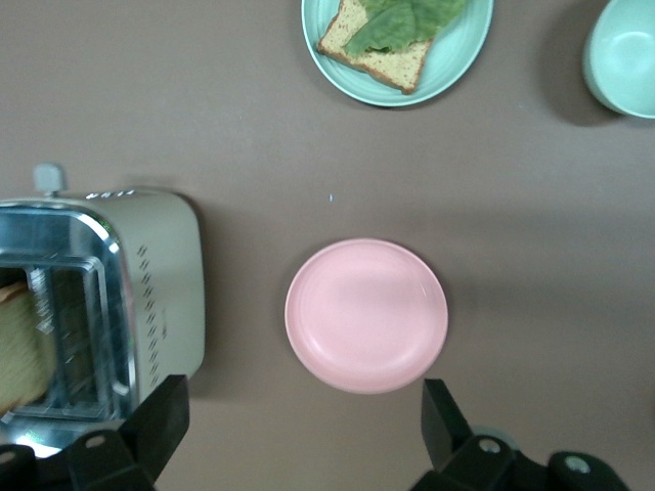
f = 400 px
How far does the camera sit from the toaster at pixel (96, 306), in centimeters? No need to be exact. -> 34 cm
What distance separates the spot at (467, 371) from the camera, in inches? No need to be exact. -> 20 in
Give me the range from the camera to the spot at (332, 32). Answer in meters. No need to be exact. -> 0.42 m
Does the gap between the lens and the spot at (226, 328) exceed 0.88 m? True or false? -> false
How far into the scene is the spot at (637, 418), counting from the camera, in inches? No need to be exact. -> 20 in
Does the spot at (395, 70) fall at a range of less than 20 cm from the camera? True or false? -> false
